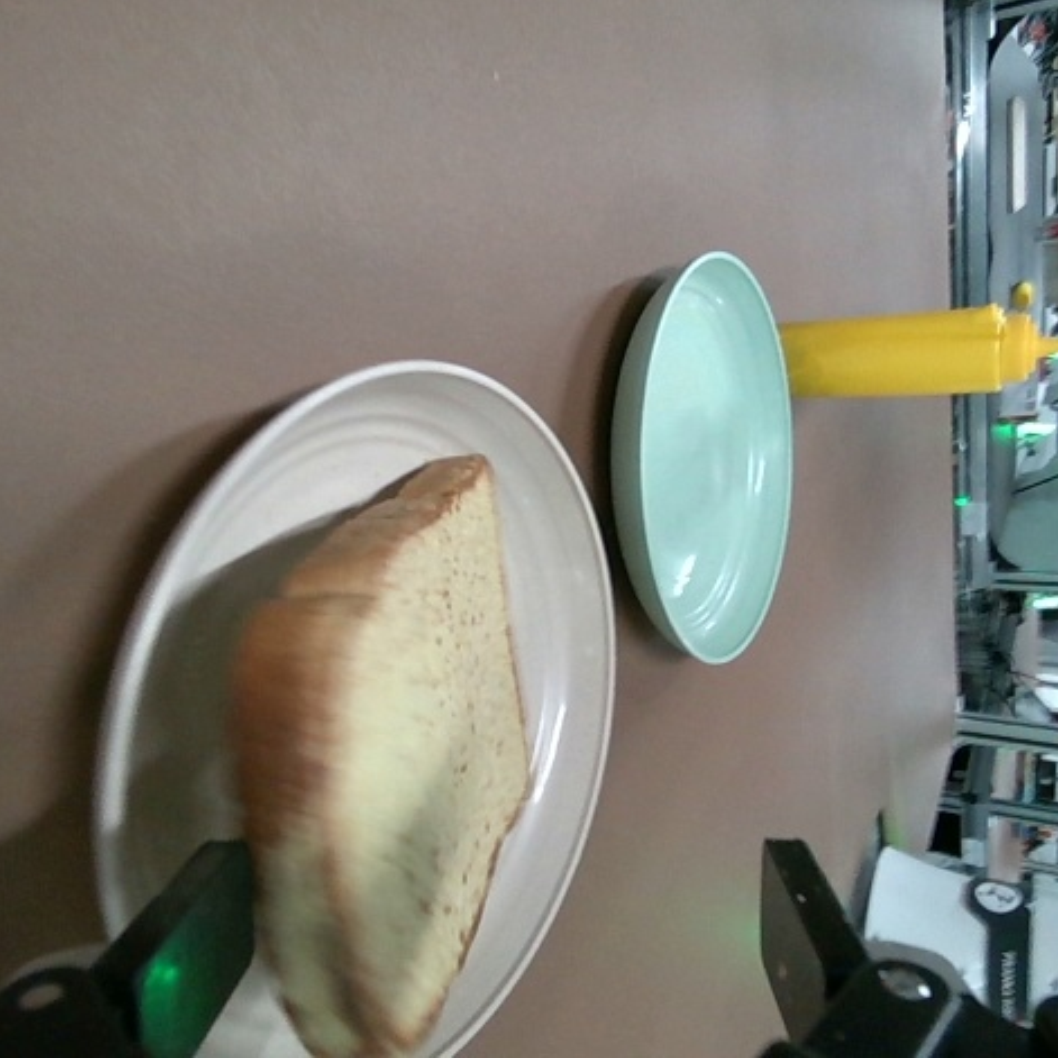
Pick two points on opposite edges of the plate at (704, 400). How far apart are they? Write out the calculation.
Physical size ≈ 19.3 cm
Edge pixels: (701, 257), (701, 659)
Size in the image = 659 − 257 = 402 px
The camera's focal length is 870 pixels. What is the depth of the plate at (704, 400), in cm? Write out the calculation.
Depth = focal length × physical size / size in the image = 870 × 19.3 / 402 = 41.8 cm
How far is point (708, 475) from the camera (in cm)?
46.7
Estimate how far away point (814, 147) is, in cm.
64.1
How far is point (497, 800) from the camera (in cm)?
24.1
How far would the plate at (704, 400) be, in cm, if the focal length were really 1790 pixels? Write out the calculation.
Depth = focal length × physical size / size in the image = 1790 × 19.3 / 402 = 85.9 cm
